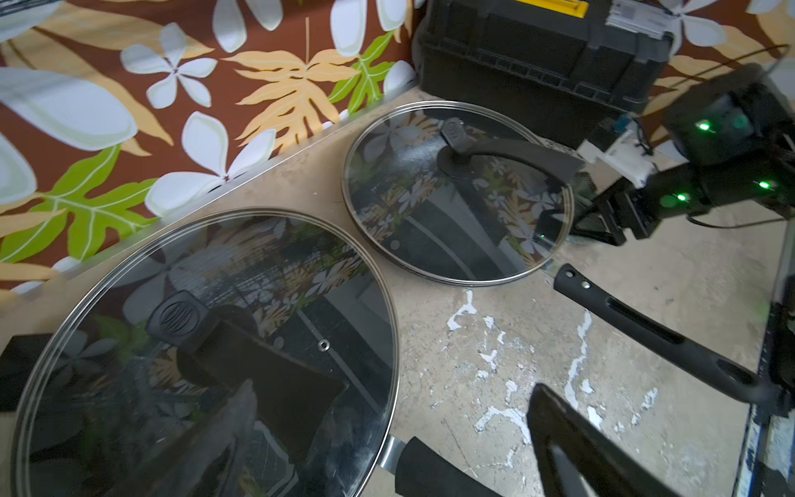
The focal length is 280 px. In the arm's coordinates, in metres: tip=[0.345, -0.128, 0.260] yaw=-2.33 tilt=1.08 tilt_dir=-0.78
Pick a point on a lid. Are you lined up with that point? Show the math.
Lid: pixel (478, 230)
Spot straight below the gripper: (388, 431)
Offset right in the image: about 0.104 m
Offset up in the image: about 0.185 m
Image right, in the arm's axes = (cos(yaw), sin(yaw)) = (cos(-2.33), sin(-2.33)) = (-0.688, -0.725)
Image up, in the arm's axes = (-sin(yaw), cos(yaw)) = (0.725, -0.688)
Move = offset right * image right + offset up * image up = 0.104 * (-0.688, -0.725) + 0.185 * (0.725, -0.688) = (0.063, -0.203) m
Target = tip + move = (0.345, -0.128) + (0.063, -0.203) = (0.408, -0.331) m
Distance to move = sqrt(0.063^2 + (-0.203)^2) = 0.213 m
Lined up (within 0.02 m)? 0.213 >= 0.02, so no
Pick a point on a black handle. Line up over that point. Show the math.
Black handle: pixel (713, 368)
Spot straight below the gripper: (388, 431)
Offset right in the image: about 0.273 m
Offset up in the image: about 0.040 m
Image right, in the arm's axes = (cos(yaw), sin(yaw)) = (cos(-2.33), sin(-2.33)) = (-0.688, -0.725)
Image up, in the arm's axes = (-sin(yaw), cos(yaw)) = (0.725, -0.688)
Move = offset right * image right + offset up * image up = 0.273 * (-0.688, -0.725) + 0.040 * (0.725, -0.688) = (-0.159, -0.225) m
Target = tip + move = (0.345, -0.128) + (-0.159, -0.225) = (0.186, -0.353) m
Distance to move = sqrt((-0.159)^2 + (-0.225)^2) = 0.276 m
Lined up before moving (within 0.02 m)? 0.276 >= 0.02, so no
